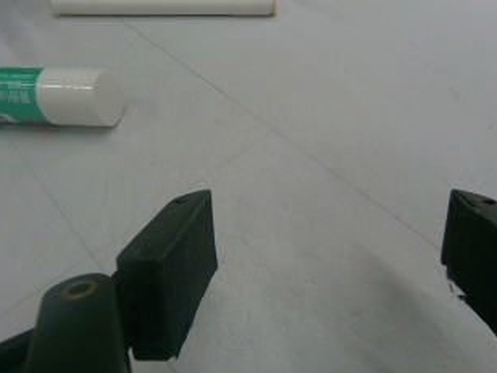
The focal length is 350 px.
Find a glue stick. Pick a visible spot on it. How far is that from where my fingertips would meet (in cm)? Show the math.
Where the fingertips would meet: pixel (325, 220), depth ≈ 11.2 cm
Glue stick: pixel (5, 94), depth ≈ 14.9 cm
Ahead = object depth - fingertip depth = 14.9 - 11.2 = 3.7 cm
Right of the fingertips ≈ -13.4 cm
Down from the fingertips ≈ -5.1 cm
Total distance = √(ahead² + right² + down²) = √(3.7² + (-13.4)² + (-5.1)²) = 14.8 cm
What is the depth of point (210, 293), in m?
0.119
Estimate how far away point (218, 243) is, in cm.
13.1
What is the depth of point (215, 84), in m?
0.186
